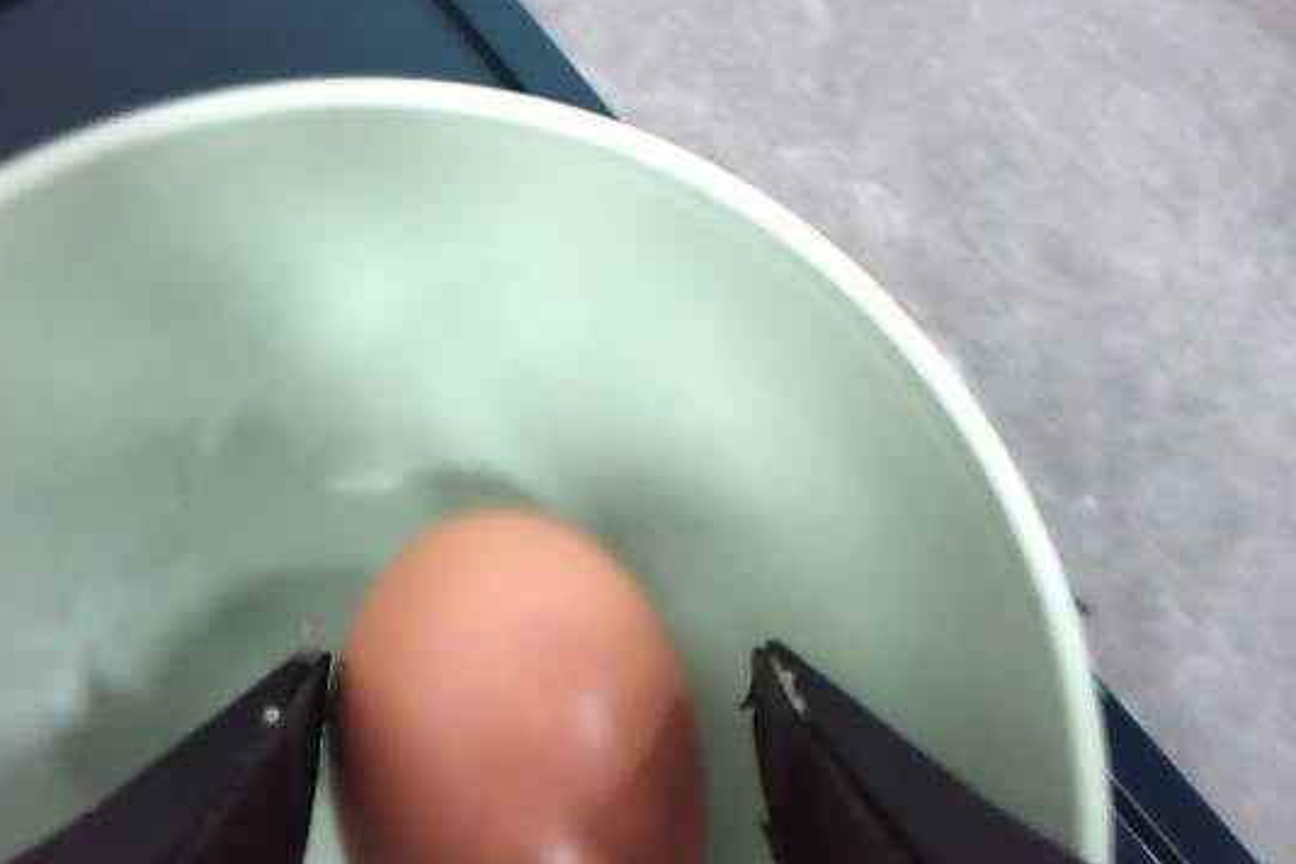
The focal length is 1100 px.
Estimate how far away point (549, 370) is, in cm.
14.6
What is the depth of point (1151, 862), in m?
0.166
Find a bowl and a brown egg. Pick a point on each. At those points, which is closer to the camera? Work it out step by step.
Bowl: pixel (95, 440), depth ~ 12.7 cm
Brown egg: pixel (515, 780), depth ~ 10.4 cm
Compare the depths: 10.4 < 12.7
Closer: brown egg
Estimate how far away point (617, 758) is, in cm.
10.6
